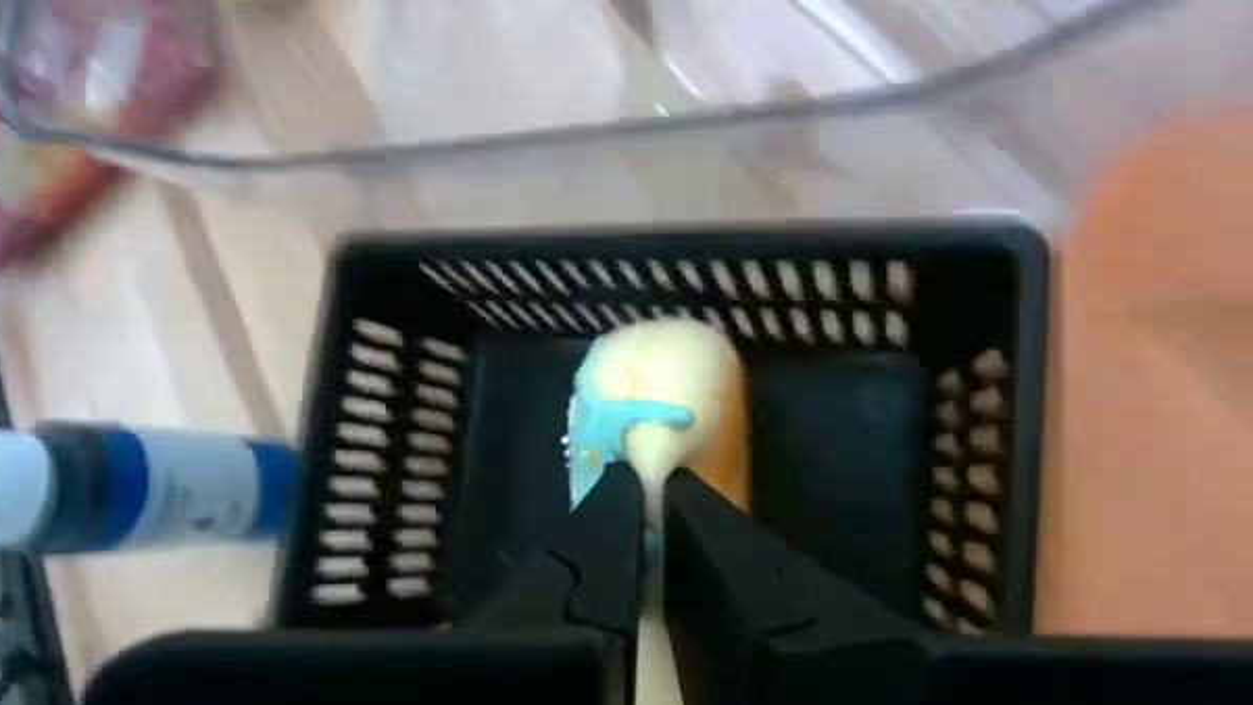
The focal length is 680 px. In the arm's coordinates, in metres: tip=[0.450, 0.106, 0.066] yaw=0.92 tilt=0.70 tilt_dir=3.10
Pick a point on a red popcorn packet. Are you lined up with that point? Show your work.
Red popcorn packet: pixel (115, 65)
Going straight down, the gripper lands at: (752, 503)
Error right in the picture ≈ -0.271 m
Error up in the picture ≈ 0.194 m
Picture right, in the arm's axes = (cos(yaw), sin(yaw)) = (cos(0.92), sin(0.92)) = (0.606, 0.796)
Picture up, in the arm's axes = (-sin(yaw), cos(yaw)) = (-0.796, 0.606)
Move = error right * picture right + error up * picture up = -0.271 * (0.606, 0.796) + 0.194 * (-0.796, 0.606) = (-0.319, -0.098) m
Goal = tip + move = (0.450, 0.106) + (-0.319, -0.098) = (0.131, 0.008) m
Length of the move = sqrt((-0.319)^2 + (-0.098)^2) = 0.334 m
Lined up (within 0.02 m)? 0.334 >= 0.02, so no
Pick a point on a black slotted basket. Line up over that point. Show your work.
Black slotted basket: pixel (880, 315)
Going straight down, the gripper lands at: (752, 503)
Error right in the picture ≈ 0.035 m
Error up in the picture ≈ 0.040 m
Picture right, in the arm's axes = (cos(yaw), sin(yaw)) = (cos(0.92), sin(0.92)) = (0.606, 0.796)
Picture up, in the arm's axes = (-sin(yaw), cos(yaw)) = (-0.796, 0.606)
Move = error right * picture right + error up * picture up = 0.035 * (0.606, 0.796) + 0.040 * (-0.796, 0.606) = (-0.011, 0.052) m
Goal = tip + move = (0.450, 0.106) + (-0.011, 0.052) = (0.439, 0.158) m
Length of the move = sqrt((-0.011)^2 + 0.052^2) = 0.053 m
Lined up before the move (within 0.02 m)? 0.053 >= 0.02, so no
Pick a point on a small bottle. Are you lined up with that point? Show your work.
Small bottle: pixel (65, 489)
Going straight down, the gripper lands at: (752, 503)
Error right in the picture ≈ -0.147 m
Error up in the picture ≈ 0.002 m
Picture right, in the arm's axes = (cos(yaw), sin(yaw)) = (cos(0.92), sin(0.92)) = (0.606, 0.796)
Picture up, in the arm's axes = (-sin(yaw), cos(yaw)) = (-0.796, 0.606)
Move = error right * picture right + error up * picture up = -0.147 * (0.606, 0.796) + 0.002 * (-0.796, 0.606) = (-0.091, -0.116) m
Goal = tip + move = (0.450, 0.106) + (-0.091, -0.116) = (0.359, -0.010) m
Length of the move = sqrt((-0.091)^2 + (-0.116)^2) = 0.147 m
Lined up (within 0.02 m)? 0.147 >= 0.02, so no
